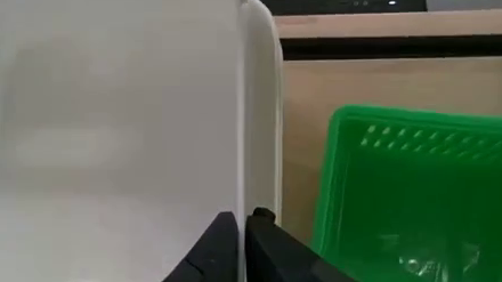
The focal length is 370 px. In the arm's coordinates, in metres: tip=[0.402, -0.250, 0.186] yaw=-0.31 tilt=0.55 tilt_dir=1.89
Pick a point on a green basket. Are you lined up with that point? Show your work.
Green basket: pixel (440, 212)
Going straight down, the gripper lands at: (295, 208)
Error right in the image ≈ 0.084 m
Error up in the image ≈ -0.001 m
Image right, in the arm's axes = (cos(yaw), sin(yaw)) = (cos(-0.31), sin(-0.31)) = (0.952, -0.305)
Image up, in the arm's axes = (-sin(yaw), cos(yaw)) = (0.305, 0.952)
Move = error right * image right + error up * image up = 0.084 * (0.952, -0.305) + (-0.001) * (0.305, 0.952) = (0.080, -0.027) m
New position = tip + move = (0.402, -0.250) + (0.080, -0.027) = (0.482, -0.277) m
Distance to move = sqrt(0.080^2 + (-0.027)^2) = 0.084 m
Lined up (within 0.02 m)? 0.084 >= 0.02, so no
